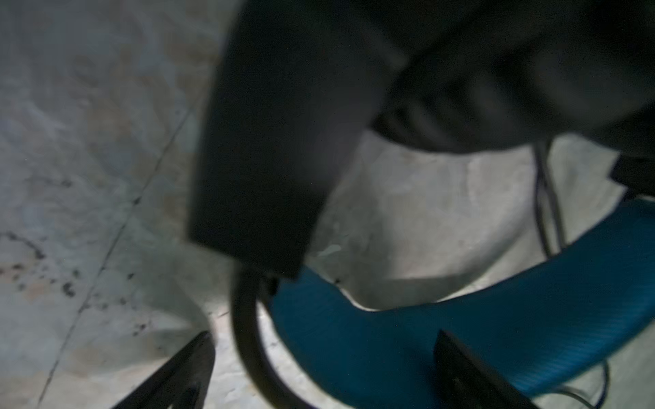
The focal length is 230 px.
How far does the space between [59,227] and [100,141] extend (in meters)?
0.03

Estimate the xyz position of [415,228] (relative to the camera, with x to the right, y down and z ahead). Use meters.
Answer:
(0.045, 0.008, 0.113)

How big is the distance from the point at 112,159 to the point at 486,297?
0.554 feet

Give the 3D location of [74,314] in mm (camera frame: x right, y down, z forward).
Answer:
(-89, 35, 82)

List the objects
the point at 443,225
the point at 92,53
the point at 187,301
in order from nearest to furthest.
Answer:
the point at 92,53, the point at 187,301, the point at 443,225

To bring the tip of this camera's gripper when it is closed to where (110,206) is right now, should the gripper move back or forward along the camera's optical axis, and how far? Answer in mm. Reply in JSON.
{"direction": "back", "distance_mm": 17}

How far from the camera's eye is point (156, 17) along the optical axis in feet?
0.23

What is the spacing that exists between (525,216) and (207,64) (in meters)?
0.17

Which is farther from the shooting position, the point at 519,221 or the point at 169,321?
the point at 519,221

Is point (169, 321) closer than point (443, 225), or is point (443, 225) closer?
point (169, 321)

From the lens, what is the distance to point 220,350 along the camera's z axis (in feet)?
0.33

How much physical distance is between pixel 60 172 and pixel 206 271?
0.173 ft

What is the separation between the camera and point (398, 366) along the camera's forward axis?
3.39 inches

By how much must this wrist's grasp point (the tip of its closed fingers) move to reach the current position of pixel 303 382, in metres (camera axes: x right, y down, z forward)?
(-0.009, 0.032, 0.024)

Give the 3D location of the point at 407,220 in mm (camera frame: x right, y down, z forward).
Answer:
(41, 4, 110)

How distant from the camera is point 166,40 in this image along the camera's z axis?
0.07 metres

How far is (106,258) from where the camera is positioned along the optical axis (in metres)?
0.08

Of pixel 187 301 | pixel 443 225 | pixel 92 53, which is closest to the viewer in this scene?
pixel 92 53

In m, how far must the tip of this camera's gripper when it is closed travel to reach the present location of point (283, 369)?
0.03

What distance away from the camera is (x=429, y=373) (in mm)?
73

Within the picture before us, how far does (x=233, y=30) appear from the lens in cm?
7.3

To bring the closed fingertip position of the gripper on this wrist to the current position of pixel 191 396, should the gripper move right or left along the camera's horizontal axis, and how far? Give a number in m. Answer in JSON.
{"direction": "left", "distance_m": 0.043}

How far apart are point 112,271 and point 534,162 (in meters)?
0.20

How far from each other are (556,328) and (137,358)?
17.6 centimetres

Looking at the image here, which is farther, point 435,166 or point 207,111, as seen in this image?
point 435,166

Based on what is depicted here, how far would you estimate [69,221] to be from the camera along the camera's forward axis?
0.07m

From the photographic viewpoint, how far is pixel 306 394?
120 mm
